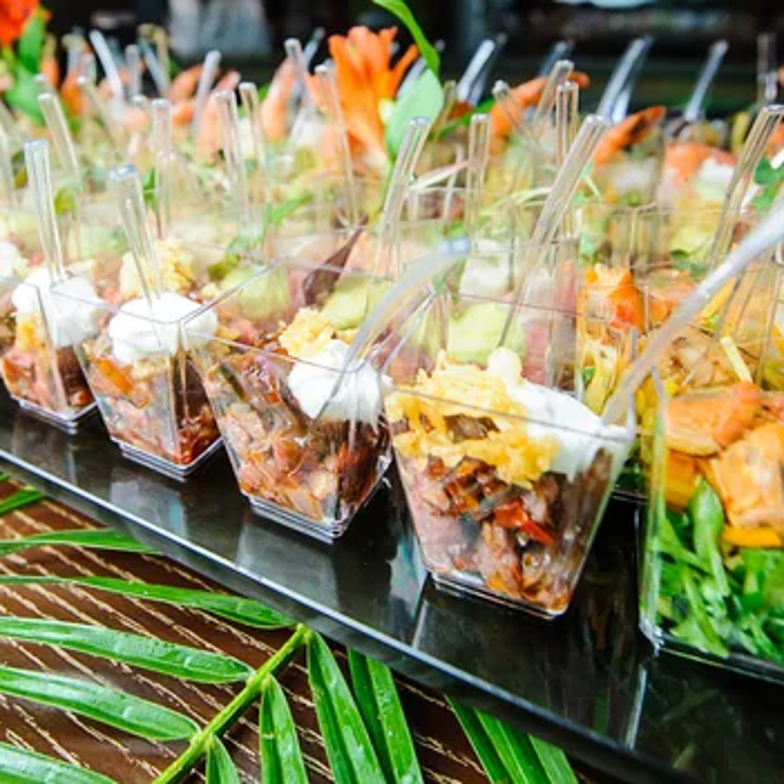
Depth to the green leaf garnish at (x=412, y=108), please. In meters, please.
0.336 meters

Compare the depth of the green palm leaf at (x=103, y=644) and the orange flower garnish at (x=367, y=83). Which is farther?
the orange flower garnish

